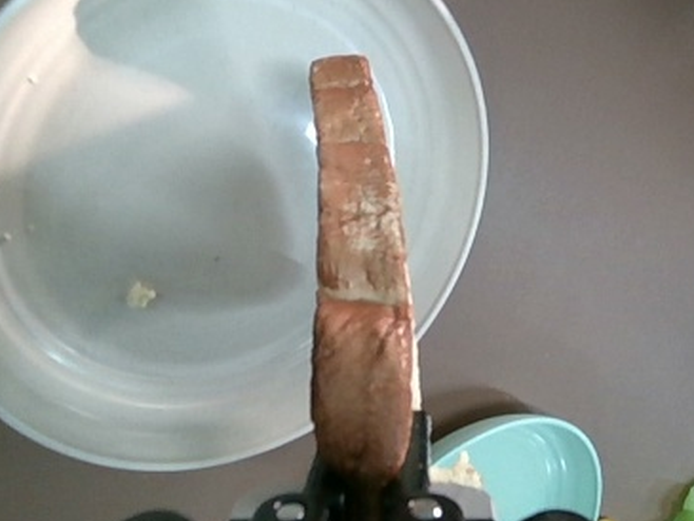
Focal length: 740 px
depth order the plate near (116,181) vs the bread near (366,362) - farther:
plate
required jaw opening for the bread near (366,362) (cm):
1.7
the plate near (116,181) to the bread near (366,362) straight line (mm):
148
